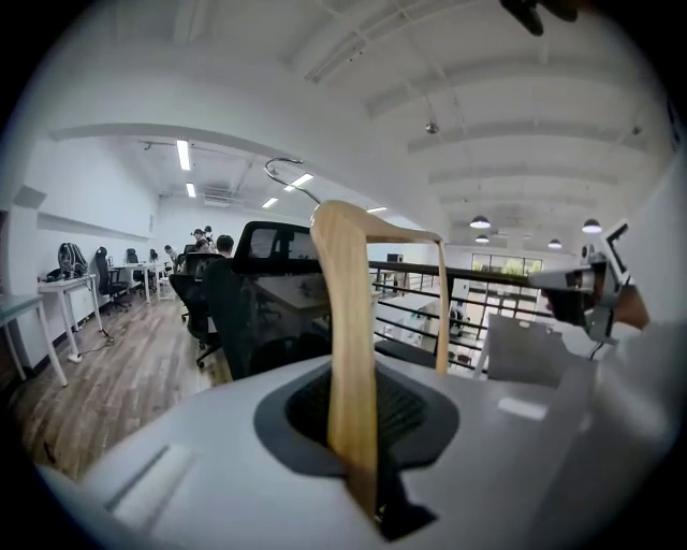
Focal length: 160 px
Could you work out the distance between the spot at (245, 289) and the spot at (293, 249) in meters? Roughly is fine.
0.2 meters
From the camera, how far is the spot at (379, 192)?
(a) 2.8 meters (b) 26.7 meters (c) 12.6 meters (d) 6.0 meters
a
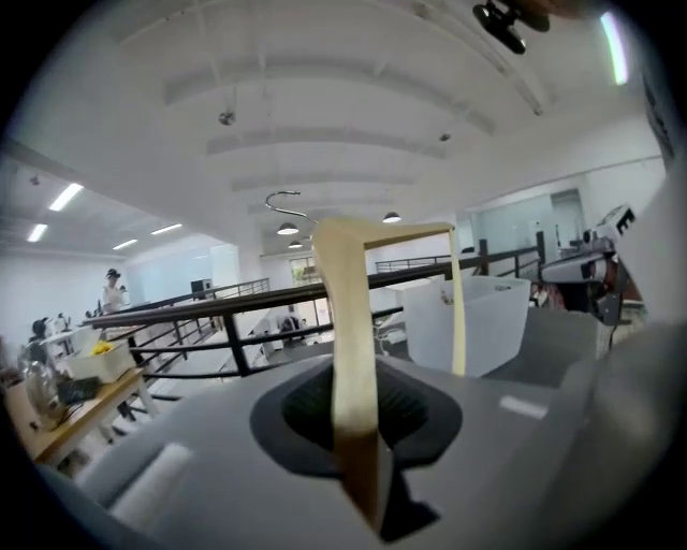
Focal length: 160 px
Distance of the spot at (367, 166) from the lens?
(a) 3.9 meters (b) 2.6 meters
a
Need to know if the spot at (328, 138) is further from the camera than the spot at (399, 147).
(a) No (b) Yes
a
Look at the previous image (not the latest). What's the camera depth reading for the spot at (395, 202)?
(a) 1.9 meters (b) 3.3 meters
b
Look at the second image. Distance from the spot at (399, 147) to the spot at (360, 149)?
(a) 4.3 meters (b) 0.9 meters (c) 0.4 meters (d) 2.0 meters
b
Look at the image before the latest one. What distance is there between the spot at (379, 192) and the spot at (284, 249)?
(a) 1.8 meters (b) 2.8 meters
b
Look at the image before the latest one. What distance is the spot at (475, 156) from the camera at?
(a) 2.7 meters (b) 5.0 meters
a
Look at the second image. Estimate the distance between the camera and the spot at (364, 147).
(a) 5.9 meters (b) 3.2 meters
b
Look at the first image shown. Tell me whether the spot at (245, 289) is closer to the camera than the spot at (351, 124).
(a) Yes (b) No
a
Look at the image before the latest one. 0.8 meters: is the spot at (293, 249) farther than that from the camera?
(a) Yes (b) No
b
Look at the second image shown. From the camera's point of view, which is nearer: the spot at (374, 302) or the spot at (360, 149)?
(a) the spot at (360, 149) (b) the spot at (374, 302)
a
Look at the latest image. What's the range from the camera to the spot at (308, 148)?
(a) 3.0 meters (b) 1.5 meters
a
